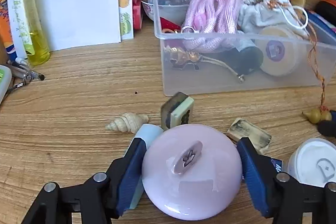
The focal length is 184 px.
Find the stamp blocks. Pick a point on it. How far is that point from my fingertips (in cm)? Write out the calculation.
Where the fingertips would meet: pixel (191, 142), depth ≈ 13.1 cm
Stamp blocks: pixel (177, 110), depth ≈ 13.9 cm
Forward = object depth - fingertip depth = 13.9 - 13.1 = 0.8 cm
Right of the fingertips ≈ -1.1 cm
Down from the fingertips ≈ -2.3 cm
Distance = √(forward² + right² + down²) = √(0.8² + (-1.1)² + (-2.3)²) = 2.7 cm
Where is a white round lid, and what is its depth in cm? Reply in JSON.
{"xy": [319, 166], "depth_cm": 11.4}
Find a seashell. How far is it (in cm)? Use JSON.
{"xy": [126, 123], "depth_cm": 15.0}
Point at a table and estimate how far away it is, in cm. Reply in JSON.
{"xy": [73, 92], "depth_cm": 18.4}
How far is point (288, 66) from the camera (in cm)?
19.7
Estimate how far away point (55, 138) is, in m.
0.138
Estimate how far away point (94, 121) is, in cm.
16.1
